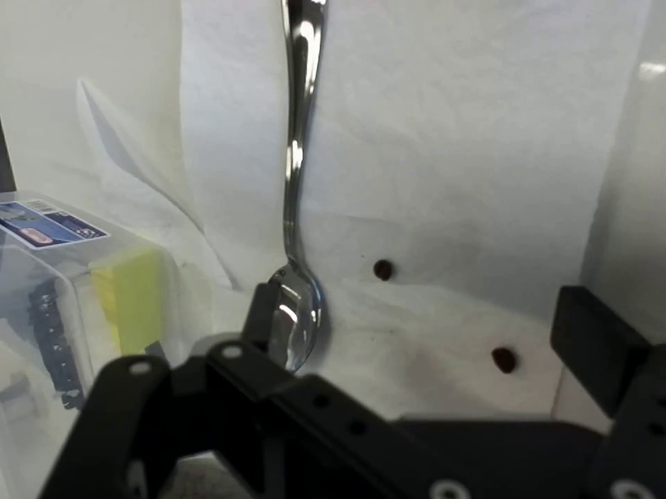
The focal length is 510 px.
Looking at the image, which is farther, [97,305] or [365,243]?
[97,305]

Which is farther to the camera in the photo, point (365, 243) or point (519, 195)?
point (365, 243)

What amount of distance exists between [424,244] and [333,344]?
7.3cm

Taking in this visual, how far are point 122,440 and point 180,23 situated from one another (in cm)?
19.9

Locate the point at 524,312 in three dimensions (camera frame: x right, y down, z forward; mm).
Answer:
(66, 22, 179)

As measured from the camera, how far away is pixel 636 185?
0.482ft

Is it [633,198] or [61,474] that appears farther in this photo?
[633,198]

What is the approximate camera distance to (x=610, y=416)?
0.433ft

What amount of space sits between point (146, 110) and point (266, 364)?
0.199 m

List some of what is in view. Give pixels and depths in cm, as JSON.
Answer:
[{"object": "metal spoon", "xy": [295, 166], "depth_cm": 21.1}]

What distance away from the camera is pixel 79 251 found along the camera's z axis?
0.273 m

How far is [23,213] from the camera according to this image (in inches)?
12.06

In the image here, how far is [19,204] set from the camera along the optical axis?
32.2cm

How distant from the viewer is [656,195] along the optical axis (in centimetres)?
14.5

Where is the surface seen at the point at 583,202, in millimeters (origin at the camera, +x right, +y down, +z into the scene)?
(75, -14, 156)

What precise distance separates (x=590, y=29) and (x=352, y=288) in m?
0.126

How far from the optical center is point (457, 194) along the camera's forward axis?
0.178 meters

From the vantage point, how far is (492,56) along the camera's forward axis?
0.157 m
